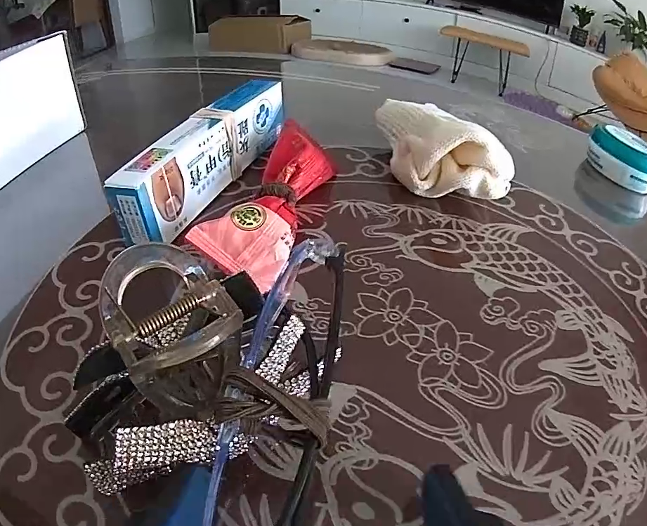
Question: Quick one: depth of the rhinestone bow located at 157,455, in centimeters? Reply in plain English.
Answer: Roughly 10.2 centimeters from the viewpoint.

Question: Depth reading at pixel 507,224, in centimeters? Reply in plain English.
Answer: I'd say 23.4 centimeters.

Question: Please report the distance between the lens and the teal tin. (Unit: centimeters) Reply in plain English.
Answer: Roughly 28.7 centimeters from the viewpoint.

Question: Compared with the toothpaste box, is pixel 282,263 closer to the camera? Write 1 for yes and 0 for no.
Answer: 1

Question: Give the depth of the folded cream cloth relative to the camera. (Unit: centimeters) Reply in plain English.
Answer: 22.0 centimeters from the camera.

